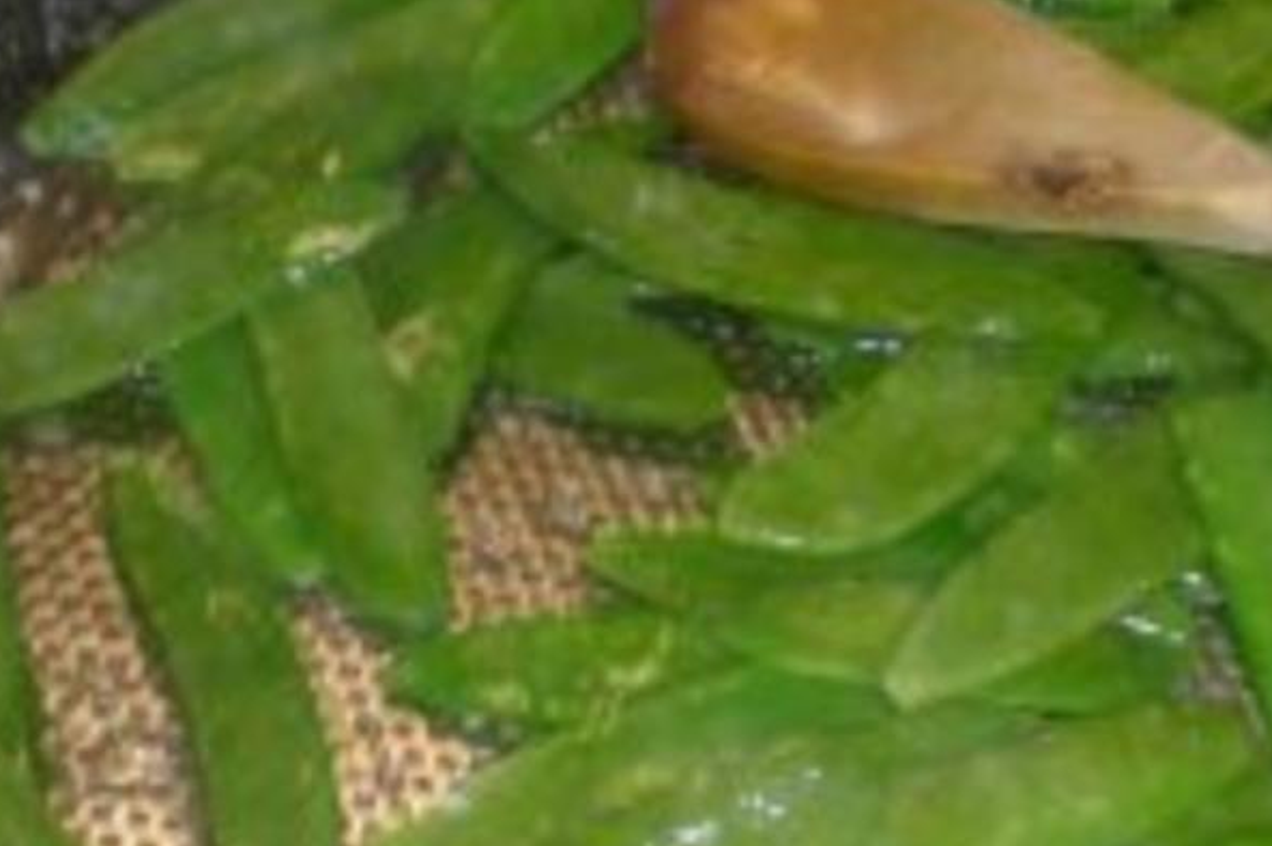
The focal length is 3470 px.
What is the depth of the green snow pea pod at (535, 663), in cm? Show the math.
Edges: (399, 701), (706, 639)
Physical size: about 3.6 cm
Apparent size = sqrt((706 - 399)^2 + (701 - 639)^2) = 313 px
Distance from the camera = focal length * physical size / apparent size = 3470 * 3.6 / 313 = 39.9 cm
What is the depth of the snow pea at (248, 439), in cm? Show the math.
Edges: (214, 330), (304, 589)
Physical size: about 3.3 cm
Apparent size = sqrt((304 - 214)^2 + (589 - 330)^2) = 274 px
Distance from the camera = focal length * physical size / apparent size = 3470 * 3.3 / 274 = 41.8 cm
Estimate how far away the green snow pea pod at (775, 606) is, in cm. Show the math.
Edges: (586, 563), (914, 615)
Physical size: about 3.8 cm
Apparent size = sqrt((914 - 586)^2 + (615 - 563)^2) = 332 px
Distance from the camera = focal length * physical size / apparent size = 3470 * 3.8 / 332 = 39.7 cm
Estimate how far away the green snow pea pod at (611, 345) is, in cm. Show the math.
Edges: (513, 310), (726, 417)
Physical size: about 2.9 cm
Apparent size = sqrt((726 - 513)^2 + (417 - 310)^2) = 238 px
Distance from the camera = focal length * physical size / apparent size = 3470 * 2.9 / 238 = 42.3 cm
